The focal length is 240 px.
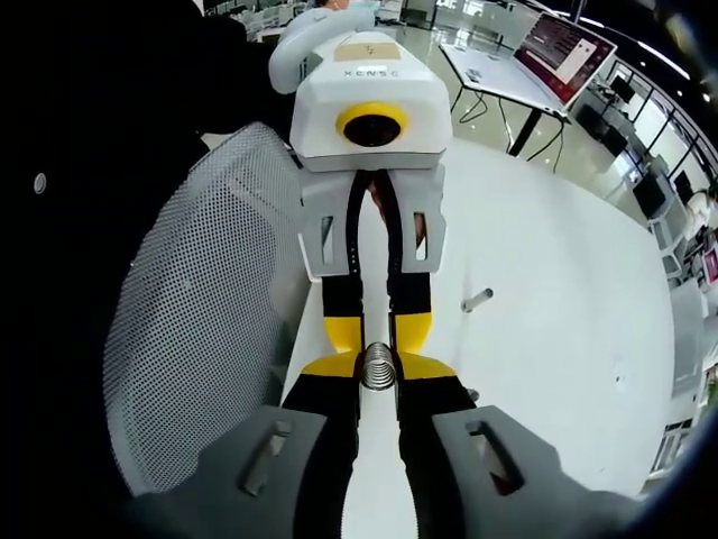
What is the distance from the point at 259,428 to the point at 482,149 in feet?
1.95

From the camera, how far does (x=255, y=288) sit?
240 mm

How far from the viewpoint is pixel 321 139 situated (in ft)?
0.29

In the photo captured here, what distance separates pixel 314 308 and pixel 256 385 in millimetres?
124

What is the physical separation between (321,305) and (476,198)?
32.2 cm

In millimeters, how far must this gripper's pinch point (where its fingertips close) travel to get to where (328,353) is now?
142

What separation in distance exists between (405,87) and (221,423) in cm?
30.6

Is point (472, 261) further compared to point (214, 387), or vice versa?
point (472, 261)

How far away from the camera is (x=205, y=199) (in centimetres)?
17.3

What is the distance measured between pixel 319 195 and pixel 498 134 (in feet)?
6.82

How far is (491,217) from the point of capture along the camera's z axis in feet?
1.22

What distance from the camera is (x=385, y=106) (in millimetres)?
69

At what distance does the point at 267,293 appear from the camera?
0.26 metres

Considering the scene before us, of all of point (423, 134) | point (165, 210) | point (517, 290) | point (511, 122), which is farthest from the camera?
point (511, 122)

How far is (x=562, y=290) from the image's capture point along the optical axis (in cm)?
31.5

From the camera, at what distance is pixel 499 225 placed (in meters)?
0.36

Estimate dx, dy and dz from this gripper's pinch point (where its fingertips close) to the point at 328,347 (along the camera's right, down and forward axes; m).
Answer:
(-0.048, 0.037, 0.131)

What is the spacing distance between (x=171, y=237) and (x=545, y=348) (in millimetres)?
471

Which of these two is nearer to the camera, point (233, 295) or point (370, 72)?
point (370, 72)

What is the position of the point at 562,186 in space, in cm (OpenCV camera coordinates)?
(49.9, -18.9, 43.2)

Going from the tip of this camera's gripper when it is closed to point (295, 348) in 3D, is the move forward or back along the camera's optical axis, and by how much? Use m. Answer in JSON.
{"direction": "forward", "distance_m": 0.128}

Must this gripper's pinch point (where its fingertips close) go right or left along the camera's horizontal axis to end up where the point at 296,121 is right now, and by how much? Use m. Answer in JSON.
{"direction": "left", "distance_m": 0.032}

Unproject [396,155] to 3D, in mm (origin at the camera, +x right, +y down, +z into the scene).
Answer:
(14, -49, 102)

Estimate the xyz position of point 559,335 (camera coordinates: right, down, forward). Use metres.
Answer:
(0.310, 0.119, 0.276)

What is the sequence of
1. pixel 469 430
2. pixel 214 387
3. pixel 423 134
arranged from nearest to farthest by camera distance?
pixel 469 430, pixel 423 134, pixel 214 387

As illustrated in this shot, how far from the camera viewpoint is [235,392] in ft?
0.67

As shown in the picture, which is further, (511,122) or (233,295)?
(511,122)
